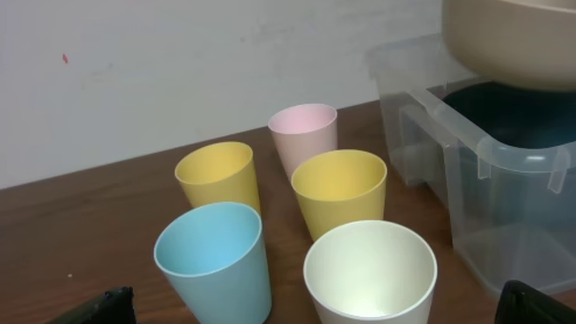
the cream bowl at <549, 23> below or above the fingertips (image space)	above
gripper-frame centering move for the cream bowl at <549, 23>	15.2 centimetres to the right; 5.1 centimetres up
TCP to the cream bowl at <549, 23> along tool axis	18.0 centimetres
